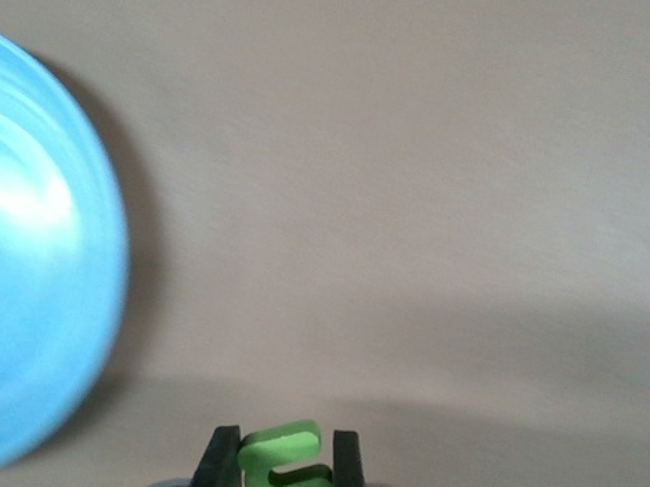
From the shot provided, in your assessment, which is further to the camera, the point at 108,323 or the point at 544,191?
the point at 544,191

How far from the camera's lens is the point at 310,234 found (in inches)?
9.31

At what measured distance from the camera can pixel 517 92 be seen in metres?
0.236

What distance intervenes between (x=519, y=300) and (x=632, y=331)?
51 millimetres

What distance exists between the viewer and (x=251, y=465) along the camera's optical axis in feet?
0.470

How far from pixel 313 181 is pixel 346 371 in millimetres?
85

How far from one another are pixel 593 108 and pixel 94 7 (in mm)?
223

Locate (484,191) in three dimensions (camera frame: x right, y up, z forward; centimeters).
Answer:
(6.9, 2.2, 23.5)

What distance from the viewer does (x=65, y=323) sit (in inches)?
9.04

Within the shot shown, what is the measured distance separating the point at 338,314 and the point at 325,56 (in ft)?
0.371

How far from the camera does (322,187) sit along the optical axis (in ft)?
0.777

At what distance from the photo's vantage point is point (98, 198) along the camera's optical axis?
8.78 inches

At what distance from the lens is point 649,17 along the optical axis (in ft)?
0.771

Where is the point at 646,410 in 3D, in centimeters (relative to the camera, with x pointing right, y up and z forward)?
(14.2, -7.3, 23.2)

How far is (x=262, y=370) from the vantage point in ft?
0.772

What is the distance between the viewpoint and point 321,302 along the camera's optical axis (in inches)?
9.28

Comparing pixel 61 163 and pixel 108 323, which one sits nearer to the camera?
pixel 108 323

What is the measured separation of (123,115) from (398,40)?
0.411 feet

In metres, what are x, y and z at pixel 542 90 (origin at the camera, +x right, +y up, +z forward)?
(0.094, 0.066, 0.236)

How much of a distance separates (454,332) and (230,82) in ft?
0.484
